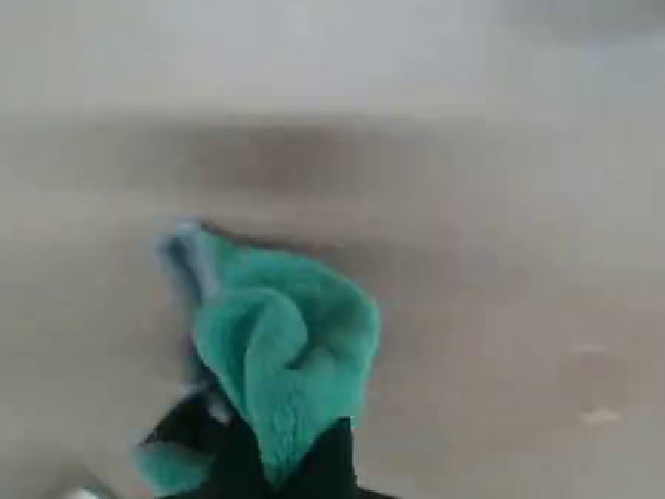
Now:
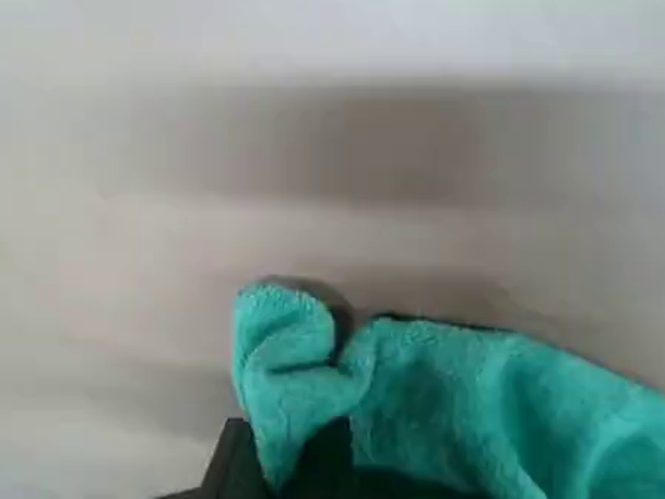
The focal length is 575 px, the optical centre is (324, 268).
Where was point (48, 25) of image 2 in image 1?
[99, 110]
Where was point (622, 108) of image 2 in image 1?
[451, 159]
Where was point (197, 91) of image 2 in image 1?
[203, 151]
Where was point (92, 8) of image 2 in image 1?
[132, 100]
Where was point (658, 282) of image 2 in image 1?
[478, 254]
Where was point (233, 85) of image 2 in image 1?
[227, 148]
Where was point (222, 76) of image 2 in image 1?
[220, 142]
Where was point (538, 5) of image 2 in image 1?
[404, 104]
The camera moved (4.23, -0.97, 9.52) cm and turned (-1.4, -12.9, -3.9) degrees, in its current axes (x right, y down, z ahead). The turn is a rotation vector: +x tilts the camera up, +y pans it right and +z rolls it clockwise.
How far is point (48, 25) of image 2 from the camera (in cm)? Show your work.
Match in image 1: (99, 110)
Lens distortion: small
With the camera's turn undone = (99, 110) rotated by (1.4, 12.9, 3.9) degrees = (248, 94)
Parallax in x = 248 − 48 = 200 px
Pixels from centre = 248 − 324 = -76 px
Depth = (focal length × move right − pixels from centre × move ahead) ÷ parallax = (575 × 4.23 − (-76) × 9.52) ÷ 200 = (2432.25 − (-723.52)) ÷ 200 = 3155.77 ÷ 200 = 15.8 cm
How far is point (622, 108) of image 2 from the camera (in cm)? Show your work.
Match in image 1: (451, 159)
Lens distortion: small
With the camera's turn undone = (451, 159) rotated by (1.4, 12.9, 3.9) degrees = (606, 149)
Parallax in y = 149 − 108 = 41 px
Pixels from centre = 149 − 268 = -119 px
Depth = (focal length × move down − pixels from centre × move ahead) ÷ parallax = (575 × (-0.97) − (-119) × 9.52) ÷ 41 = (-557.75 − (-1132.88)) ÷ 41 = 575.13 ÷ 41 = 14.0 cm
